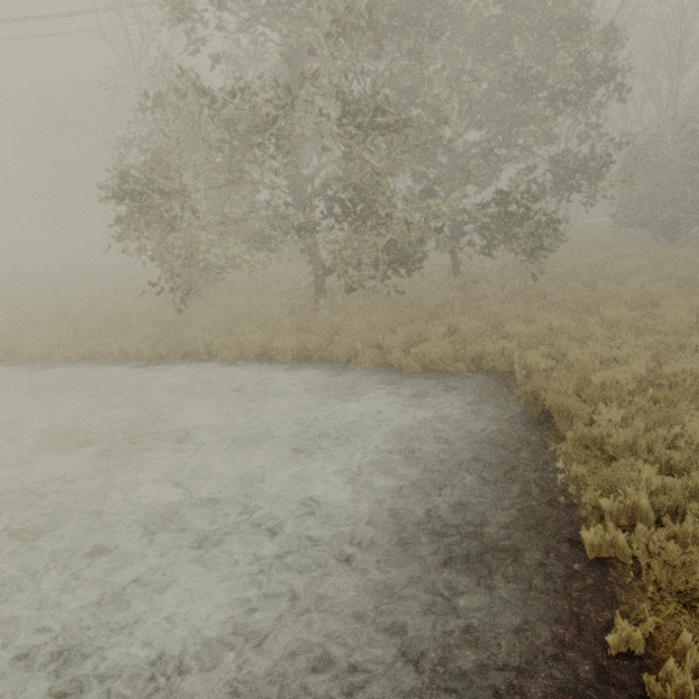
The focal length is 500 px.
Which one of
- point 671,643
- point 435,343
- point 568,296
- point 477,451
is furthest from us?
point 568,296

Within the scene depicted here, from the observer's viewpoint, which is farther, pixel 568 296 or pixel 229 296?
pixel 229 296

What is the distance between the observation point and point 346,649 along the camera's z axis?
4390mm

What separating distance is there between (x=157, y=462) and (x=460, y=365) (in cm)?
620

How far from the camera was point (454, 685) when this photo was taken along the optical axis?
3945 millimetres

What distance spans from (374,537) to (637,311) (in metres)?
9.14

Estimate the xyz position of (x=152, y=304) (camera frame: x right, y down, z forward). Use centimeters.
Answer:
(-743, -169, 1903)

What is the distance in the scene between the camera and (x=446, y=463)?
23.5 ft

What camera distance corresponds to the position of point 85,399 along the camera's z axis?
37.4 feet

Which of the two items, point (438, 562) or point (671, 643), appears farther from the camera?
point (438, 562)

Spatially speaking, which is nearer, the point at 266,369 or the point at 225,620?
the point at 225,620

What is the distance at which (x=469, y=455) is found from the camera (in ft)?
23.9

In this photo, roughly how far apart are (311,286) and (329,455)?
1108cm

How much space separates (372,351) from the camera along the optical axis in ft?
38.1

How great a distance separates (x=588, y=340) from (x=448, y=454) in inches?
208

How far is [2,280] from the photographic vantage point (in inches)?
1189

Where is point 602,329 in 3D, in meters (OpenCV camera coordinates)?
(5.53, -0.43, 10.85)

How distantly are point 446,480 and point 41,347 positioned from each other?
12.7m

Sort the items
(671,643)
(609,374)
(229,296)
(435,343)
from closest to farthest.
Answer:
(671,643) → (609,374) → (435,343) → (229,296)

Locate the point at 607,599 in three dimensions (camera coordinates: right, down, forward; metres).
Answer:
(2.39, 2.32, 4.56)

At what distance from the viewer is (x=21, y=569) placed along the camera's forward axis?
6022 millimetres

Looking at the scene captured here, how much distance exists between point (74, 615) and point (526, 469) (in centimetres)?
562

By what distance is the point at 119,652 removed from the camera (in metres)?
4.66
